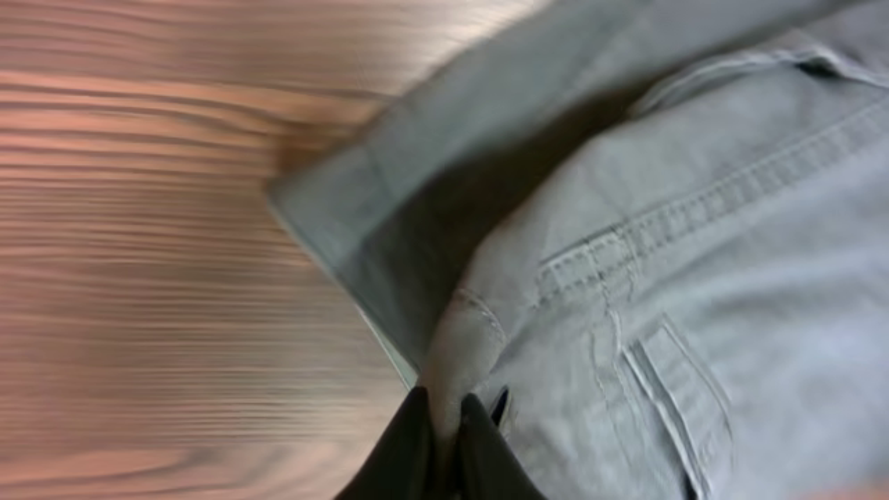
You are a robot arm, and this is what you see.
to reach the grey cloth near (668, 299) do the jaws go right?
Yep

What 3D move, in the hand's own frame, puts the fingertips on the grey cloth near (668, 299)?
Right 11.0 cm / down 4.6 cm / forward 11.7 cm

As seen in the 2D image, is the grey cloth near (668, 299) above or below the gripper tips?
Above

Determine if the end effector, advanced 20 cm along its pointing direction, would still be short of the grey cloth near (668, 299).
Nope

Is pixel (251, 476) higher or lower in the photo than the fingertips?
Lower

